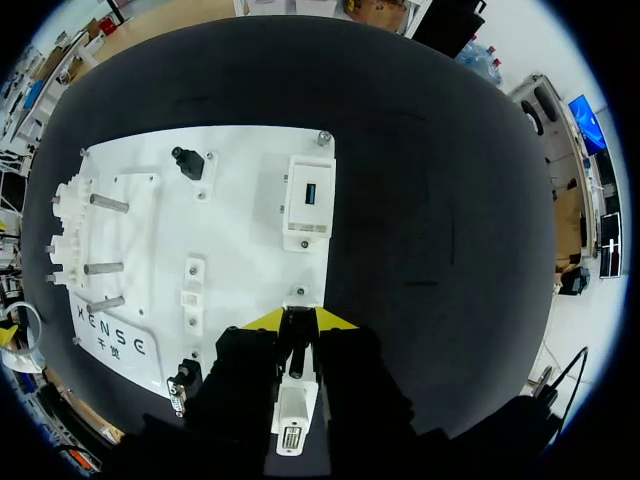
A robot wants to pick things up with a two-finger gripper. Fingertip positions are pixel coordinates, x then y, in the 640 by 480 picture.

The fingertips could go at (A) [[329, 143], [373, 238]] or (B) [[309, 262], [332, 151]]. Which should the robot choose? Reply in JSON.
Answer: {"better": "B", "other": "slips"}

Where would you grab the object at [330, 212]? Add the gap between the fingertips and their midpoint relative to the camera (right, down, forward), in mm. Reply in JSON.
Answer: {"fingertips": [[269, 197], [346, 205]], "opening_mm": 51, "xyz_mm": [0, -22, 138]}

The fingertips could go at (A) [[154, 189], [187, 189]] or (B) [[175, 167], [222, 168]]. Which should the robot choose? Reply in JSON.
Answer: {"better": "B", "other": "finger_hits_object"}

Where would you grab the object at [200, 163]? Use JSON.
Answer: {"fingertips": [[167, 169], [231, 169]]}

